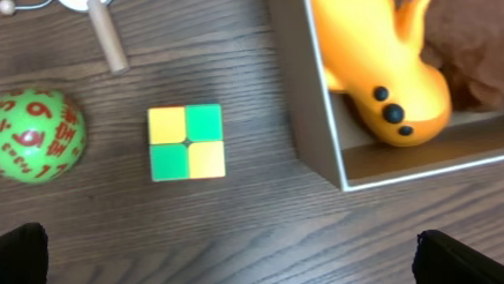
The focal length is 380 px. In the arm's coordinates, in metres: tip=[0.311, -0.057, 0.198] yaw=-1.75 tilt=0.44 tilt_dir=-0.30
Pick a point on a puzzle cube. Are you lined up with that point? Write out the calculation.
Puzzle cube: pixel (185, 126)
Spot straight below the gripper: (219, 156)
Error right in the picture ≈ -0.023 m
Error up in the picture ≈ 0.020 m
Picture right, in the arm's axes = (cos(yaw), sin(yaw)) = (cos(-1.75), sin(-1.75)) = (-0.178, -0.984)
Picture up, in the arm's axes = (-sin(yaw), cos(yaw)) = (0.984, -0.178)
Move = error right × picture right + error up × picture up = -0.023 × (-0.178, -0.984) + 0.020 × (0.984, -0.178) = (0.024, 0.019) m
New position = tip + move = (0.311, -0.057) + (0.024, 0.019) = (0.335, -0.038) m
Distance to move = √(0.024² + 0.019²) = 0.031 m
Lined up (within 0.02 m)? 0.031 ≥ 0.02, so no
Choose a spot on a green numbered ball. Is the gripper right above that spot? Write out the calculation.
Green numbered ball: pixel (31, 131)
Spot straight below the gripper: (219, 156)
Error right in the picture ≈ -0.117 m
Error up in the picture ≈ 0.017 m
Picture right, in the arm's axes = (cos(yaw), sin(yaw)) = (cos(-1.75), sin(-1.75)) = (-0.178, -0.984)
Picture up, in the arm's axes = (-sin(yaw), cos(yaw)) = (0.984, -0.178)
Move = error right × picture right + error up × picture up = -0.117 × (-0.178, -0.984) + 0.017 × (0.984, -0.178) = (0.038, 0.112) m
New position = tip + move = (0.311, -0.057) + (0.038, 0.112) = (0.349, 0.055) m
Distance to move = √(0.038² + 0.112²) = 0.118 m
Lined up (within 0.02 m)? 0.118 ≥ 0.02, so no
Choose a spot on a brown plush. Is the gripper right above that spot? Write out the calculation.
Brown plush: pixel (498, 20)
Spot straight below the gripper: (219, 156)
Error right in the picture ≈ 0.171 m
Error up in the picture ≈ 0.088 m
Picture right, in the arm's axes = (cos(yaw), sin(yaw)) = (cos(-1.75), sin(-1.75)) = (-0.178, -0.984)
Picture up, in the arm's axes = (-sin(yaw), cos(yaw)) = (0.984, -0.178)
Move = error right × picture right + error up × picture up = 0.171 × (-0.178, -0.984) + 0.088 × (0.984, -0.178) = (0.056, -0.184) m
New position = tip + move = (0.311, -0.057) + (0.056, -0.184) = (0.367, -0.241) m
Distance to move = √(0.056² + (-0.184)²) = 0.192 m
Lined up (within 0.02 m)? 0.192 ≥ 0.02, so no
